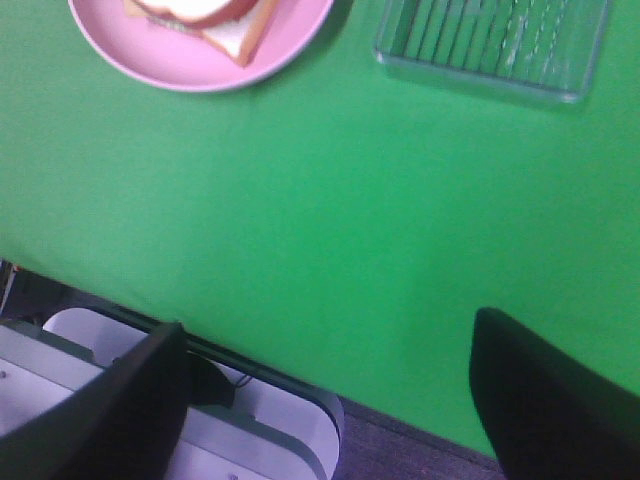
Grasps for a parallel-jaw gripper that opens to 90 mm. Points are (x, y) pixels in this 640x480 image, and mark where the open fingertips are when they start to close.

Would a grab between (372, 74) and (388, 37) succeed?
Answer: No

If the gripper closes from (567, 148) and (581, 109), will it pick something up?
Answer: No

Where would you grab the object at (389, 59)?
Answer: [[453, 100], [471, 61]]

